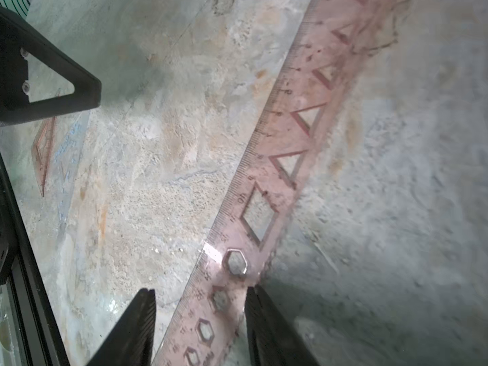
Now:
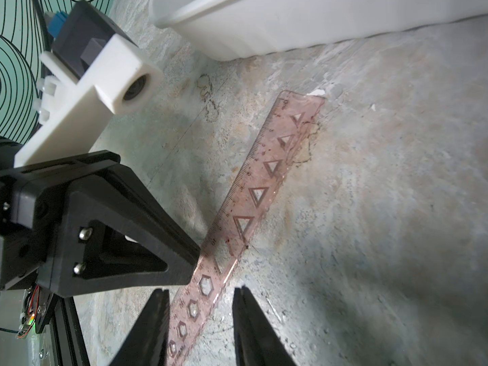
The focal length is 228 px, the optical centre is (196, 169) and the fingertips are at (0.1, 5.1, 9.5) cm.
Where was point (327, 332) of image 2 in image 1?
[422, 285]
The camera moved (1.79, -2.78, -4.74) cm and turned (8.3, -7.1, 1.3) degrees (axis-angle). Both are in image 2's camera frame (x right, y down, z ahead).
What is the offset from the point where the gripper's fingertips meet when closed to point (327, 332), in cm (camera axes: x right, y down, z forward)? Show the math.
Same point in image 1: (422, 285)
Lens distortion: small
Without the rotation = (422, 285) rotated by (-8.3, 7.1, -1.3) degrees = (519, 347)
Parallax in x = 519 - 327 = 192 px
Pixels from centre = 519 - 196 = 323 px
Depth = (focal length · move right - pixels from centre · move ahead) / parallax = (228 · 1.79 - 323 · (-4.74)) / 192 = (408.12 - (-1531.02)) / 192 = 1939.14 / 192 = 10.1 cm
Right of the camera ≈ 5.8 cm
Down from the camera ≈ 6.7 cm
Offset = (right, down, depth) - fingertips = (5.8, 6.7, 10.1) - (0.1, 5.1, 9.5) = (5.7, 1.6, 0.6) cm
Would closing now pinch that exact spot? no
